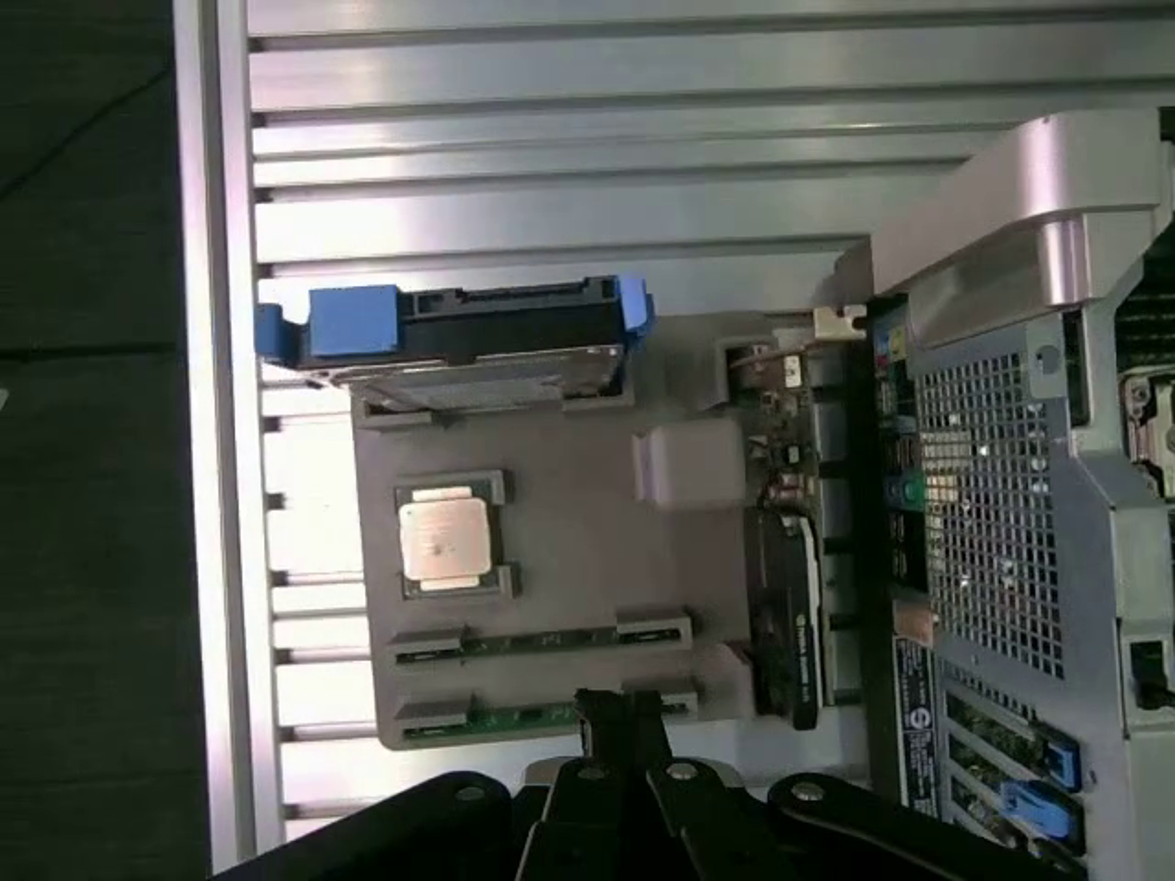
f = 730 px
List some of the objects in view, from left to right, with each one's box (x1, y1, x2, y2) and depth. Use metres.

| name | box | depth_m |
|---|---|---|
| green RAM module | [397, 626, 683, 664] | 0.362 |
| green RAM module | [404, 703, 688, 742] | 0.353 |
| silver computer case | [824, 110, 1175, 881] | 0.239 |

